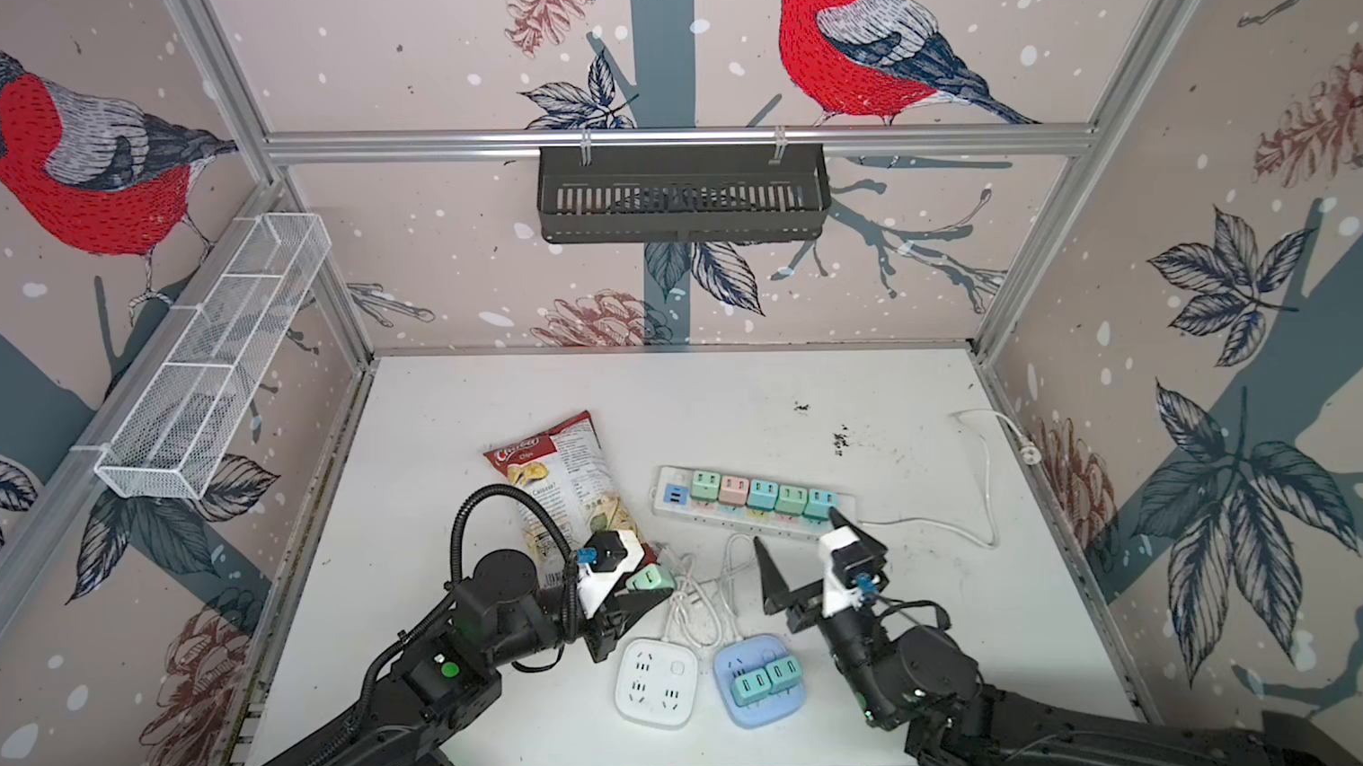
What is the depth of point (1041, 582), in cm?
92.9
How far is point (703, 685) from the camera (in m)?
0.848
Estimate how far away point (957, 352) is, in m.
1.242
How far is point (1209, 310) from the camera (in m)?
0.744
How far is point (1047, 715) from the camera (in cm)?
55.9
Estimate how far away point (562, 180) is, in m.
0.963
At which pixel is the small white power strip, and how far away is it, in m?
(727, 407), 1.133 m
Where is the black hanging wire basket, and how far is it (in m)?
(588, 194), 0.956 m
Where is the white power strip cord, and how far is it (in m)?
(1032, 454), 1.104 m
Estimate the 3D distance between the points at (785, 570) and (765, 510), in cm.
9.0
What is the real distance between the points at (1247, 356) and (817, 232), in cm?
49.7
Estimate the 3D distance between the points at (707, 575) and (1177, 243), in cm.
72.2
